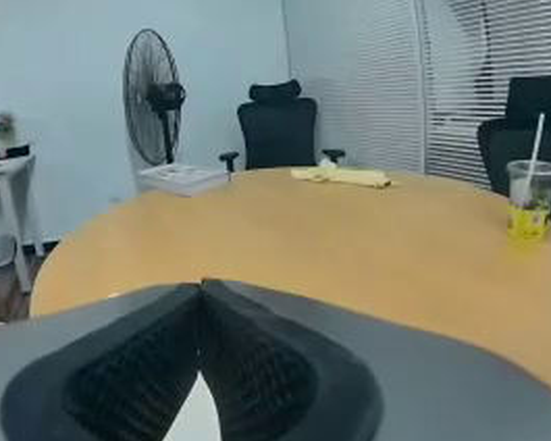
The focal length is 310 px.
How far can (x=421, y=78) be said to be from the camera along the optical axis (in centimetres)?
131.1

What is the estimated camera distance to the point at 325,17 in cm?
166.7

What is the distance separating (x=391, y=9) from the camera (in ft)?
4.219

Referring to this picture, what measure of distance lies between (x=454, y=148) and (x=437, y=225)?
918 mm

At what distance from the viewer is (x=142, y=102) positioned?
1582 mm

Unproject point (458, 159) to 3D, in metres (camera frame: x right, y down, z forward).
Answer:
(0.817, -0.228, 1.336)

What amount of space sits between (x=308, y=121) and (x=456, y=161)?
0.908 metres

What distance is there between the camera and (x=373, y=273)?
1.585 feet

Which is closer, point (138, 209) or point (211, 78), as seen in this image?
point (138, 209)

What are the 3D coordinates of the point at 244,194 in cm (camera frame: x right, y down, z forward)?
(-8.3, -6.8, 85.2)

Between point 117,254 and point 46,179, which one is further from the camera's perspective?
point 46,179

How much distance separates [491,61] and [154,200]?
52.64 inches

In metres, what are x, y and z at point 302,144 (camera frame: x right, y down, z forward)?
(0.177, -0.461, 1.932)

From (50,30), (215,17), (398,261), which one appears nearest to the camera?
(398,261)

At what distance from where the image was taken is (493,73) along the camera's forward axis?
1.074 meters

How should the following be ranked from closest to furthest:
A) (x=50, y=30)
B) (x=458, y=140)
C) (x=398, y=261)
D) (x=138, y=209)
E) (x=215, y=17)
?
(x=398, y=261) < (x=138, y=209) < (x=458, y=140) < (x=50, y=30) < (x=215, y=17)

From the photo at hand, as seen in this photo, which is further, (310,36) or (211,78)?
(211,78)

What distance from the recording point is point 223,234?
623 millimetres

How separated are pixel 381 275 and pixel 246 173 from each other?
2.186ft

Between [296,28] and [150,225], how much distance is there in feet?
6.175

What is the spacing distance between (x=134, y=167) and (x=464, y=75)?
6.624 ft

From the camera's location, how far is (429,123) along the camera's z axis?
4.552 ft

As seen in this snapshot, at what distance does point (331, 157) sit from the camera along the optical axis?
1666 millimetres
